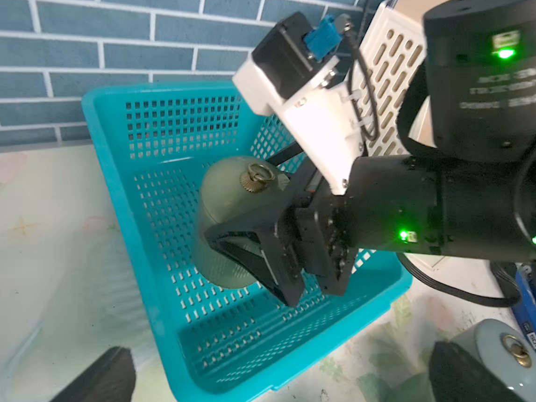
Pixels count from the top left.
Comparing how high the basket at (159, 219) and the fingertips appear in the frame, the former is higher.
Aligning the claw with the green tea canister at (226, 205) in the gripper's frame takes 1.6 inches to the left and 1.5 inches down.
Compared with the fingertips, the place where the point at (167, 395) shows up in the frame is lower.
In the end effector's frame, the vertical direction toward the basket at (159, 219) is down.
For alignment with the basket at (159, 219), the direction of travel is left.
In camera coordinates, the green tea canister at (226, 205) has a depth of 9.1 inches.
